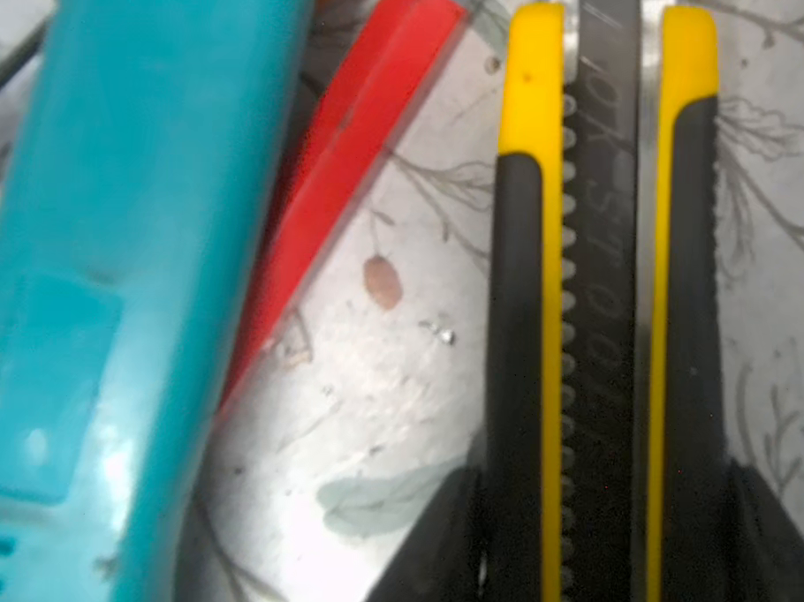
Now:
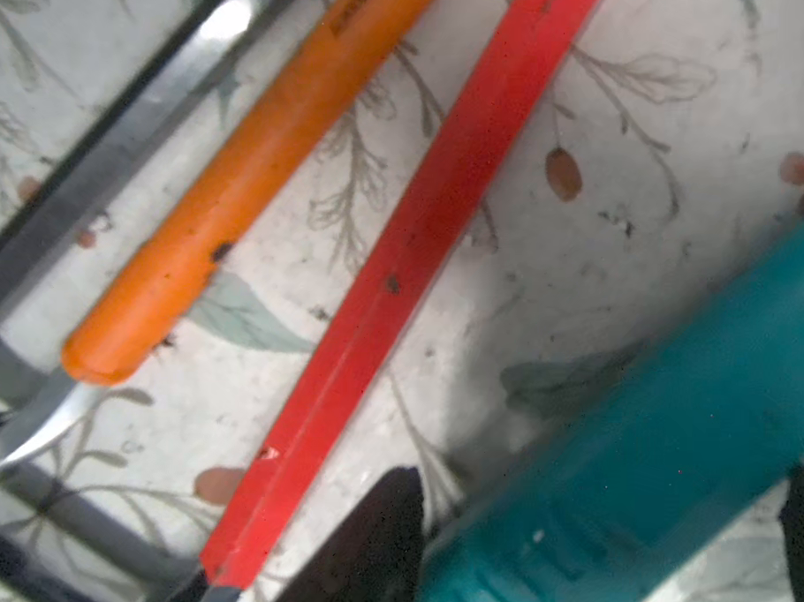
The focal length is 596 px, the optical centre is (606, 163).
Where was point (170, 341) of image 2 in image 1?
out of view
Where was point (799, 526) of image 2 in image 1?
on the gripper
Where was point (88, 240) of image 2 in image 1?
out of view
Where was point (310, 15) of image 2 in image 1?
hidden
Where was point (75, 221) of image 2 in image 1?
out of view
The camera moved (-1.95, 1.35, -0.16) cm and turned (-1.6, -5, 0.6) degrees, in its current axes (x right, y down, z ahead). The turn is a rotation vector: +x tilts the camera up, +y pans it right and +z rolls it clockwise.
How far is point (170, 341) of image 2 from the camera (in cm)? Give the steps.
Same point in image 1: out of view, so can't triangulate
Depth ≈ 10.8 cm
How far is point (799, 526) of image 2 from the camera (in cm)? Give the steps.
Same point in image 1: it moves with the camera, so can't triangulate
Depth ≈ 8.9 cm
